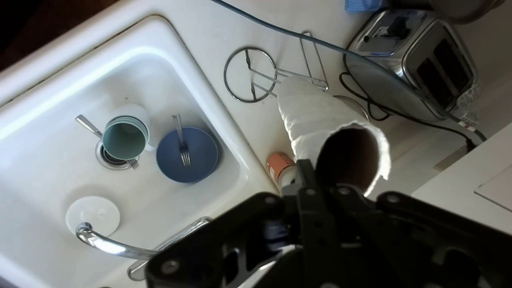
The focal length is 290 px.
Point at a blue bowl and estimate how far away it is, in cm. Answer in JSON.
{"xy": [204, 156], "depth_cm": 85.4}
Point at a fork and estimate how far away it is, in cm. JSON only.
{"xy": [181, 141], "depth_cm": 82.8}
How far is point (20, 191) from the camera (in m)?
0.77
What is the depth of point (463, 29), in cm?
75.9
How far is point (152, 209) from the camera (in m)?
0.90
